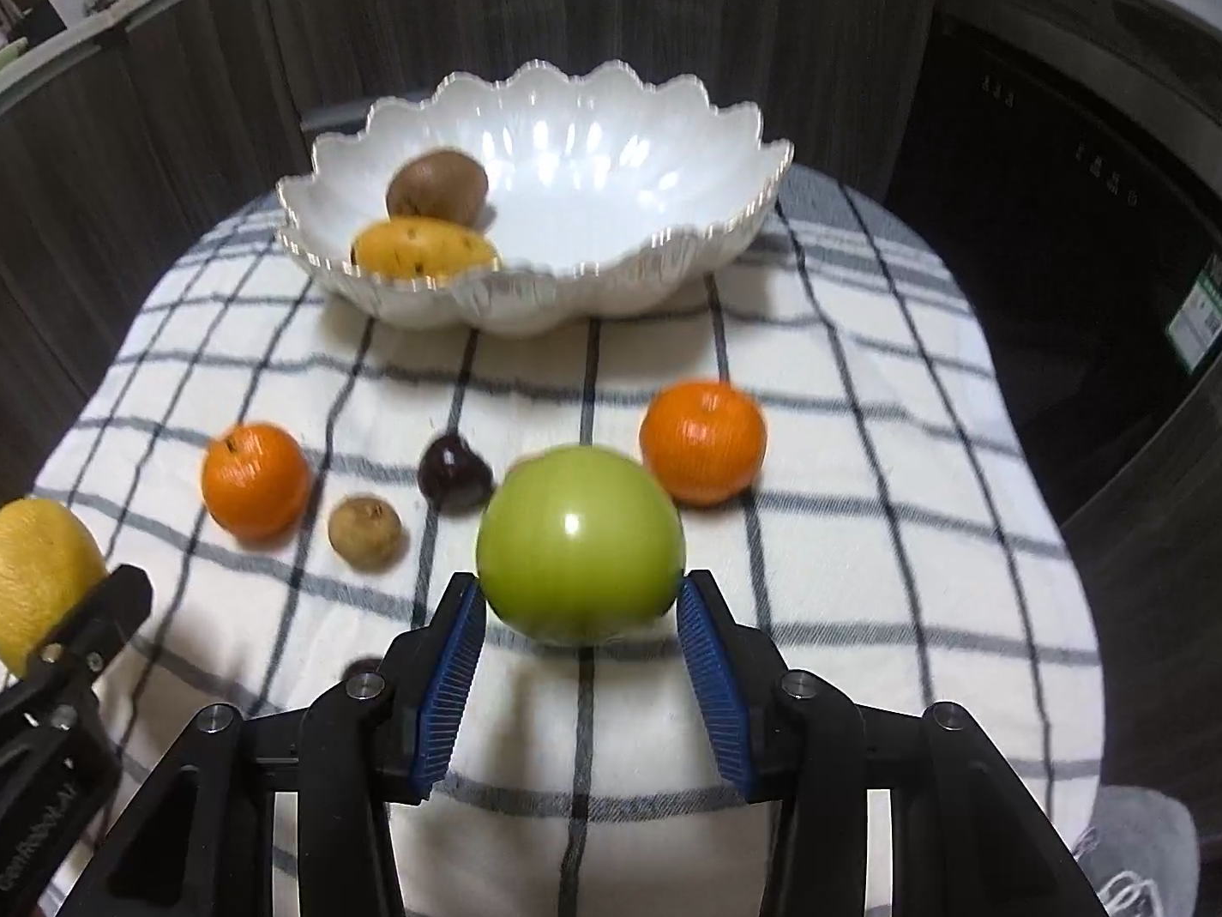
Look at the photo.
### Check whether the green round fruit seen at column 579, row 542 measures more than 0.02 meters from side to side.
yes

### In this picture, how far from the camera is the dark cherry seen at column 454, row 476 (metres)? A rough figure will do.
0.19 meters

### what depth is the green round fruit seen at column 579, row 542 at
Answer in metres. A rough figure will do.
0.10 meters

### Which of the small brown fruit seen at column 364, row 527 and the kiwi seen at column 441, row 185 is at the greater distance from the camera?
the kiwi

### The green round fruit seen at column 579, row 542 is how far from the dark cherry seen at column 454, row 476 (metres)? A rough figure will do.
0.10 meters

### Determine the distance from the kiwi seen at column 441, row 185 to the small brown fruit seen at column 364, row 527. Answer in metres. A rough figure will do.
0.19 meters

